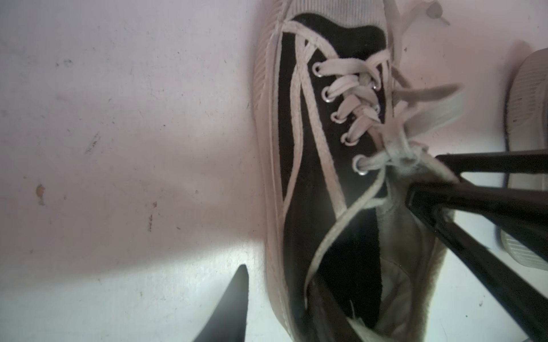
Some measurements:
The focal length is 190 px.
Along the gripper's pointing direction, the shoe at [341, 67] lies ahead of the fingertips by 0.059 metres.
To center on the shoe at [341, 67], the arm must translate right.
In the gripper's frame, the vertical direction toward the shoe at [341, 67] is up.
